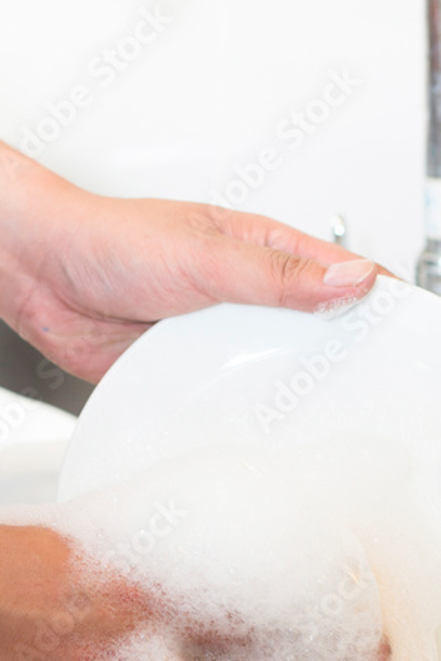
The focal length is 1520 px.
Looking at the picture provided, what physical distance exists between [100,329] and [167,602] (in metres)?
0.30

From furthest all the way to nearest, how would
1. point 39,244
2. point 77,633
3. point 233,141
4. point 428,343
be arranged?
1. point 233,141
2. point 39,244
3. point 428,343
4. point 77,633

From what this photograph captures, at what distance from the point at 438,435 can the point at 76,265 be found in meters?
0.26

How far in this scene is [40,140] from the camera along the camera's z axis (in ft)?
4.59

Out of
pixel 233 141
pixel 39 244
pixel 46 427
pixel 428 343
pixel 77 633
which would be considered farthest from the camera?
pixel 233 141

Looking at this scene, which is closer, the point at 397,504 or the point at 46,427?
the point at 397,504

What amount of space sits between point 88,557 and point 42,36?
0.87 metres

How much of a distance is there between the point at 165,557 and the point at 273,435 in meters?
0.10

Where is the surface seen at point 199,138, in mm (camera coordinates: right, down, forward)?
(-17, -157, 1257)

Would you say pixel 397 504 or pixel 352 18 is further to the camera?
pixel 352 18

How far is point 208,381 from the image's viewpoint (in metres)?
0.72

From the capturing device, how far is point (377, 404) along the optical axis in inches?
27.0

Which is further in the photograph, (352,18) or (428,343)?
(352,18)

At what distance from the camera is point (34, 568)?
0.58 metres

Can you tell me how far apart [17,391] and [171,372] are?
22.8 inches

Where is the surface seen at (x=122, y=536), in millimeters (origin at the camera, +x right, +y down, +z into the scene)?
(-40, 85, 618)

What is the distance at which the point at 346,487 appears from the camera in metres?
0.66

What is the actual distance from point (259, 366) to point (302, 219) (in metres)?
0.47

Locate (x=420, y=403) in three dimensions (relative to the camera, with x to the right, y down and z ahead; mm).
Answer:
(89, 33, 679)

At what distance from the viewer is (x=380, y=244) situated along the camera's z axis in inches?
43.5

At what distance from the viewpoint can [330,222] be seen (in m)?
1.12

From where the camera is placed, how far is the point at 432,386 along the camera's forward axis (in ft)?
2.23

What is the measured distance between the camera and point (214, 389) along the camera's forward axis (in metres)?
0.71
